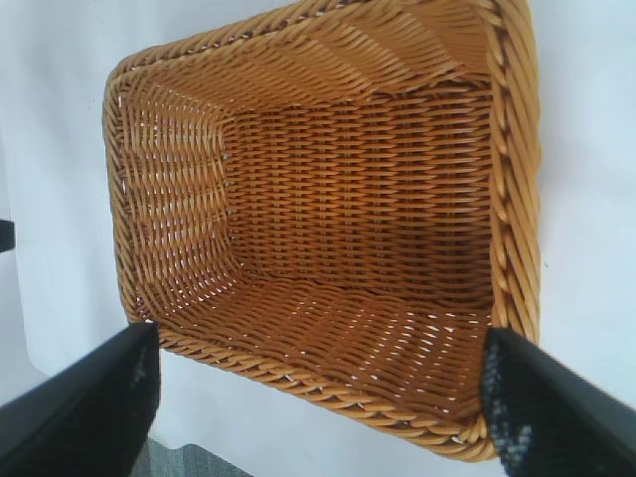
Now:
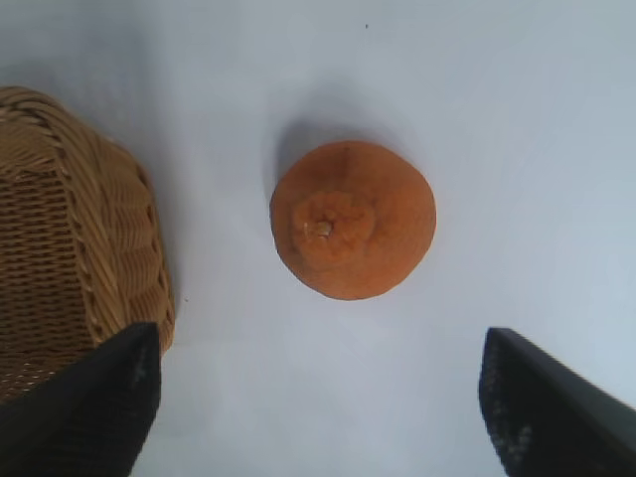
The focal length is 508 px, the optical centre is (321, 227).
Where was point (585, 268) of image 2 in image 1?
out of view
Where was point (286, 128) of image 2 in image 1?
out of view
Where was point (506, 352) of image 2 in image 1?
on the gripper
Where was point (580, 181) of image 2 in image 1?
out of view
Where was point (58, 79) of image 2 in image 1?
out of view
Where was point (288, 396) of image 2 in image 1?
out of view
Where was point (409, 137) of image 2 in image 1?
out of view
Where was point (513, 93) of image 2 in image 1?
out of view
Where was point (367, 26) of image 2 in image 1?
out of view
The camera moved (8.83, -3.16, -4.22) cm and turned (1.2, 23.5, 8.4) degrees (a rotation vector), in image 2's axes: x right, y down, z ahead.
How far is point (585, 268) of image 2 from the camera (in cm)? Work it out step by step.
In image 1: out of view, so can't triangulate
Depth ≈ 26.5 cm
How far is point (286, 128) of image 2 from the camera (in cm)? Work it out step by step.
In image 1: out of view, so can't triangulate
Depth ≈ 29.0 cm
